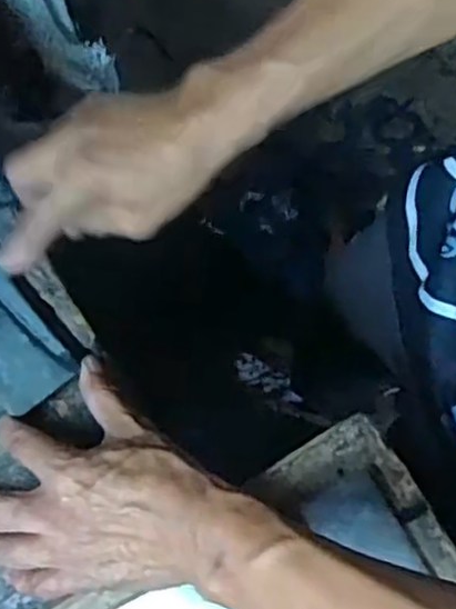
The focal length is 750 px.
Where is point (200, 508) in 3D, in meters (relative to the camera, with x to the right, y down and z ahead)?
(-0.015, 0.101, 0.386)

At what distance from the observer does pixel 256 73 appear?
398 millimetres

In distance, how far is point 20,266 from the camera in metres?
0.46

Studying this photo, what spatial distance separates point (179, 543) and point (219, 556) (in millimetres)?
25

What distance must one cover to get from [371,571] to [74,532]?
0.15 m

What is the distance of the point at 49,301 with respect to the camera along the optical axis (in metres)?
0.48

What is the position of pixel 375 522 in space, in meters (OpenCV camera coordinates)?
(0.079, 0.118, 0.433)

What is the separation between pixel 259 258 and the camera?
1.38m

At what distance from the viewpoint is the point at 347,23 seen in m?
0.39

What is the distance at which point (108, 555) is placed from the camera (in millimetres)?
399

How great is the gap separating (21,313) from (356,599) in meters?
0.25

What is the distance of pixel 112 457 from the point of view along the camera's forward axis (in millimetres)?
404

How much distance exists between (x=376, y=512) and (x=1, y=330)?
0.797 ft

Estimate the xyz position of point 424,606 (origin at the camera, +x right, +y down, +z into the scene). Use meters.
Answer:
(0.076, 0.119, 0.318)

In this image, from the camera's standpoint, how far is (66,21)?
0.76 metres

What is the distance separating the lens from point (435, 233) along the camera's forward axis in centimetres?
55.6

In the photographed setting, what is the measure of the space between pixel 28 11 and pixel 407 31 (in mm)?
461
